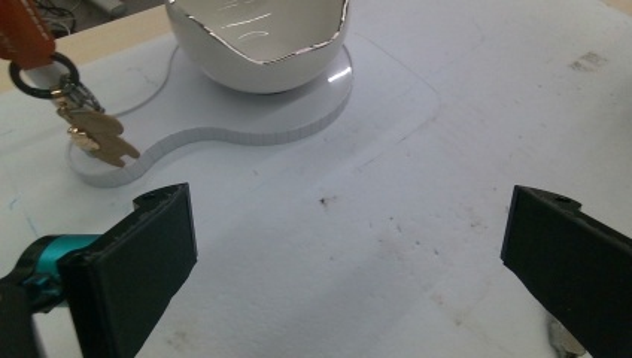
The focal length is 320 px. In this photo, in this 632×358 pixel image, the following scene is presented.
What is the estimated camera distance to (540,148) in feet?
0.941

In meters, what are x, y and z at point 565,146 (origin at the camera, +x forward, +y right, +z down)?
(0.290, 0.225, -0.029)

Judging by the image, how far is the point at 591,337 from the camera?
2.75 inches

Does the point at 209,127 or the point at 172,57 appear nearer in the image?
the point at 209,127

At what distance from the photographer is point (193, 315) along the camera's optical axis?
197 mm

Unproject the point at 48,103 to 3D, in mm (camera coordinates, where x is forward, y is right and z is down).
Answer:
(273, -228, -64)

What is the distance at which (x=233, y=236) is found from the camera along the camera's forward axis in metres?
0.226

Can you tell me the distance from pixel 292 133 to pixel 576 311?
21.9cm

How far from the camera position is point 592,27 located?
39.4cm

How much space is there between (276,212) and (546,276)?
179mm

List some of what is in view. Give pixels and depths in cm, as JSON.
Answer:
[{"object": "bowl", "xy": [257, 45], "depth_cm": 28.4}]

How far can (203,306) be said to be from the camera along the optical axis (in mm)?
201

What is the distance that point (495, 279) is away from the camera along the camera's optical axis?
221mm

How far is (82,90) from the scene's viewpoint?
17.9 cm

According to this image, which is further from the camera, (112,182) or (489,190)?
(489,190)

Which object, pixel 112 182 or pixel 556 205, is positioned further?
pixel 112 182

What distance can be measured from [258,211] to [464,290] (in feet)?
0.498

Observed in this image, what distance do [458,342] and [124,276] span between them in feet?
0.665
